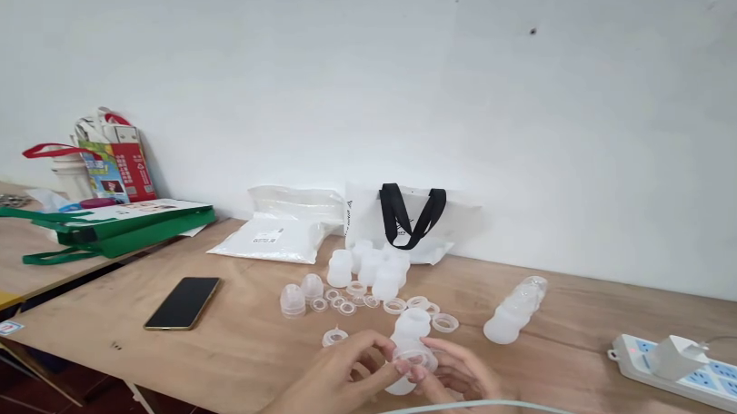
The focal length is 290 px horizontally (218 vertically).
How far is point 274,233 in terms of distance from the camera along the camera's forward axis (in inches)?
28.19

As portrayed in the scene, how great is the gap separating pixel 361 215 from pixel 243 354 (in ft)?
1.311

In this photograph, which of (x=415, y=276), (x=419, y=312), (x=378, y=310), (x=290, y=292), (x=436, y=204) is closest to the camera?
(x=419, y=312)

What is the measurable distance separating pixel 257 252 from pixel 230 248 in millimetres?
79

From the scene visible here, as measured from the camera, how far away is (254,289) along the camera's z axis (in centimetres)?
54.8

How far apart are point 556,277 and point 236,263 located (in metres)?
0.804

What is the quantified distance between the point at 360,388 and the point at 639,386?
0.473 meters

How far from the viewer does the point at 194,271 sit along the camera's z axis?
1.922ft

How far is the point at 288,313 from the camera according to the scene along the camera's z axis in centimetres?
47.4

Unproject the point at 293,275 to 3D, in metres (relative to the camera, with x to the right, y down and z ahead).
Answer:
(-0.167, 0.201, 0.613)

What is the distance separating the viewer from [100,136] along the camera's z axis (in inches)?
29.65

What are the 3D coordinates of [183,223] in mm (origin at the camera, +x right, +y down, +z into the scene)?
(-510, 60, 758)

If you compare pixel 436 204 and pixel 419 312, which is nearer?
pixel 419 312

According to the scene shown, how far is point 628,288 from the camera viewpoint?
0.740 metres

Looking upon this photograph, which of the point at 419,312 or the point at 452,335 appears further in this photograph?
the point at 452,335

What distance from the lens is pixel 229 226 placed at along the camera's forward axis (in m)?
0.849

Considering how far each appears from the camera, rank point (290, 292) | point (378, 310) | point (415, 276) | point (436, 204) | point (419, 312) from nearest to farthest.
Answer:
point (419, 312)
point (290, 292)
point (378, 310)
point (436, 204)
point (415, 276)

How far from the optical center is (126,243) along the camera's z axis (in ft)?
2.051

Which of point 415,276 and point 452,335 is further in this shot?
point 415,276

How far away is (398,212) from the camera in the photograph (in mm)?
563

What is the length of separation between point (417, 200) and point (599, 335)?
0.471 m

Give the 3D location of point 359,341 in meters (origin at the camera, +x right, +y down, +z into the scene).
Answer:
(-0.008, 0.173, 0.259)

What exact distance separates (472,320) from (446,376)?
27.8cm
